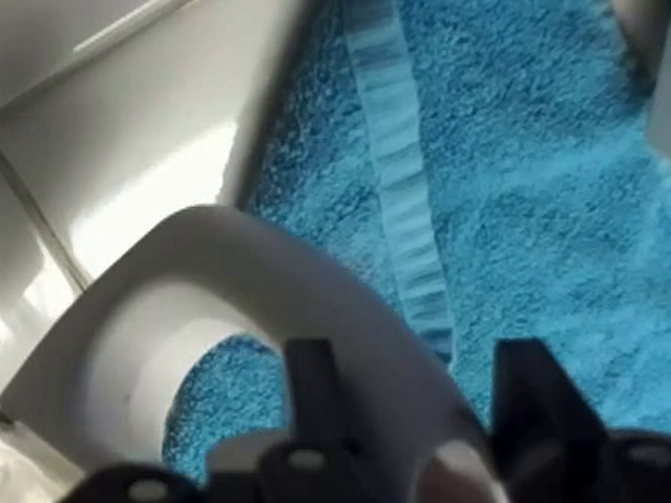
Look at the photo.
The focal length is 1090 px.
Quick one: depth of pixel column 195, row 463? around 0.304 m
Quick one: depth of pixel column 415, row 42? around 0.293 m
Quick one: depth of pixel column 328, row 73? around 0.272 m
Quick one: depth of pixel column 244, row 171? around 0.288 m
Quick one: depth of pixel column 69, row 87? around 0.256 m
Quick one: depth of pixel column 665, row 70? around 0.315 m
What distance is pixel column 467, row 69 from the camera at? around 0.303 m
What's the length of the vector from pixel column 328, row 73 to pixel column 244, row 171? around 0.036 m
